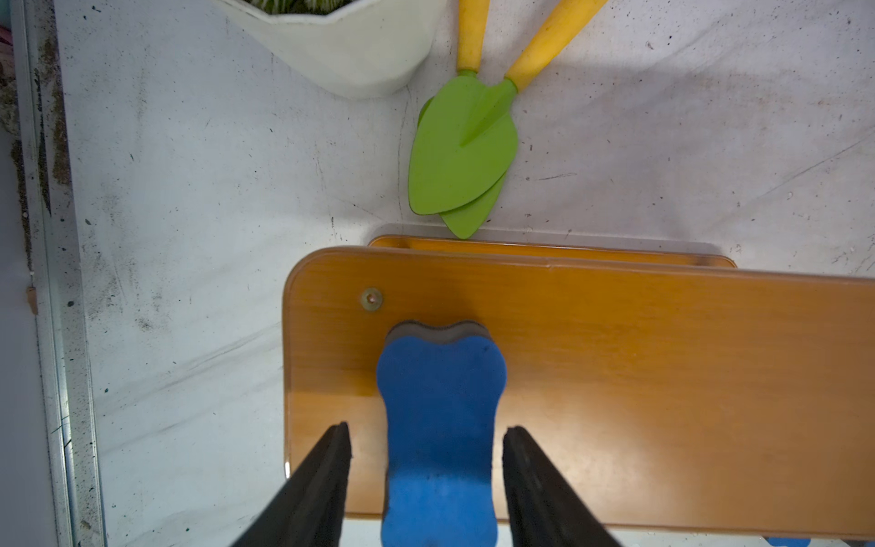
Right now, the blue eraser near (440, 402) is 0.6 in from the gripper tips.
